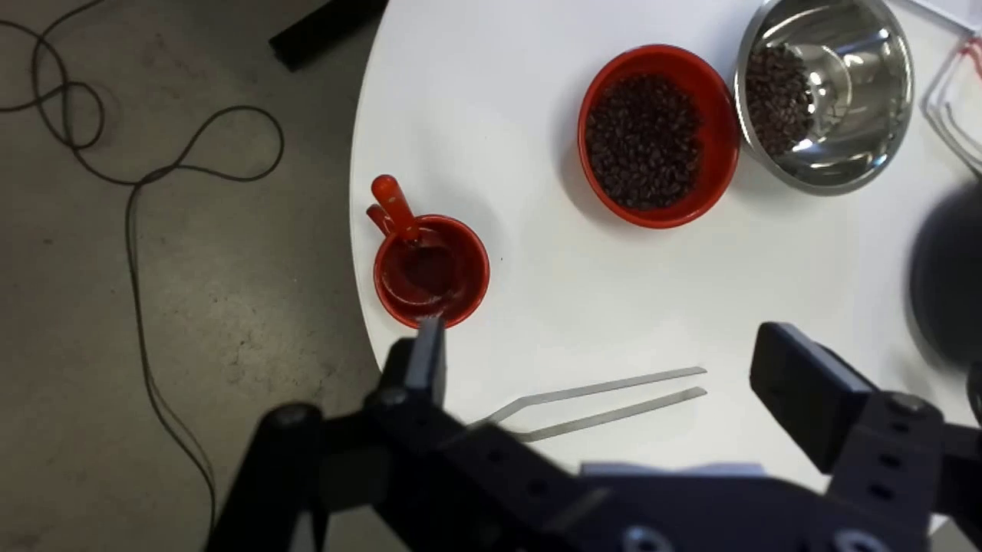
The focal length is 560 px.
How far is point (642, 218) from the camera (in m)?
0.497
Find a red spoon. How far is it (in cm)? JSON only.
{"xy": [394, 203], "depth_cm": 35.6}
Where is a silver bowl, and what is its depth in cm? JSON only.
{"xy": [875, 115], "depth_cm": 54.8}
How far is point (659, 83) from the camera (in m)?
0.516
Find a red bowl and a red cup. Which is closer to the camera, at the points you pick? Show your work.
Red bowl: at (719, 150), depth ≈ 52.5 cm
Red cup: at (478, 264), depth ≈ 46.3 cm
Comparison: 46.3 < 52.5
Closer to the camera: red cup
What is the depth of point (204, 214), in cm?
115.5
